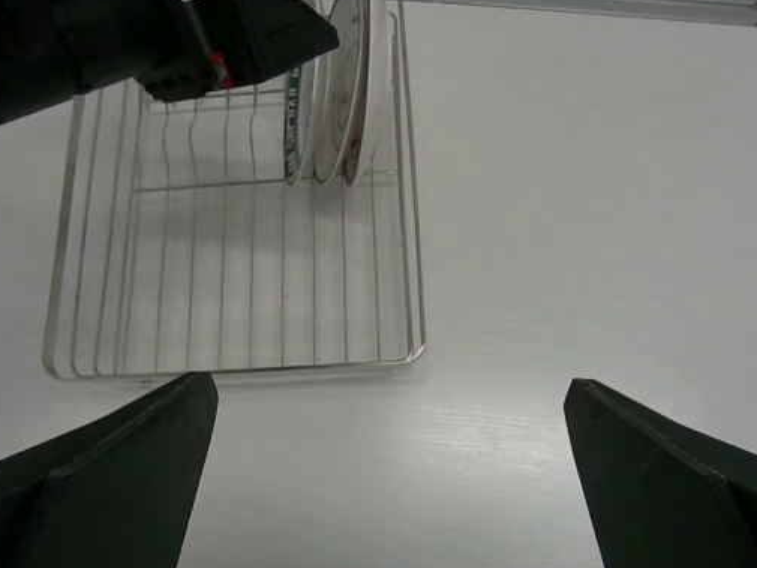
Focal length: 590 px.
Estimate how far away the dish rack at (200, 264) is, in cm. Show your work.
True span ≈ 37.5 cm
Opposite edges: (63, 197), (415, 178)
Span in the image = √((415 − 63)² + (197 − 178)²) = 353 px
Distance = focal length × true span ÷ span in the image = 590 × 37.5 ÷ 353 = 62.7 cm
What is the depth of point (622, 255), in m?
0.580
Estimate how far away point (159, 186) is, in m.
0.627
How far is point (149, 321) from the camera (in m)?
0.580
